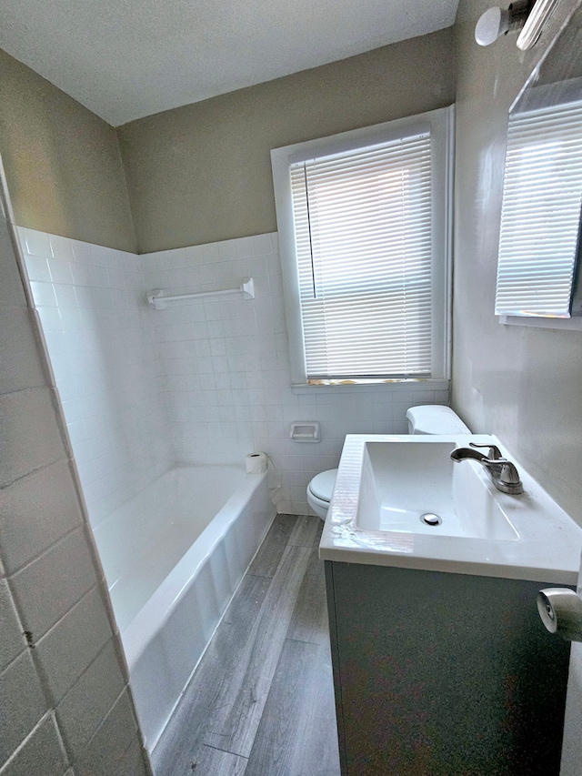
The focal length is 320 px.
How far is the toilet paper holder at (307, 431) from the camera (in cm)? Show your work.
Edges: (290, 432), (320, 432)
Real size ~ 19.4 cm
Apparent size = 320 - 290 = 30 px
Distance from the camera = focal length * real size / apparent size = 320 * 19.4 / 30 = 206.9 cm
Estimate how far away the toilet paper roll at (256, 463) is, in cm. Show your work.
Edges: (245, 463), (268, 463)
Real size ~ 14.7 cm
Apparent size = 268 - 245 = 23 px
Distance from the camera = focal length * real size / apparent size = 320 * 14.7 / 23 = 204.5 cm
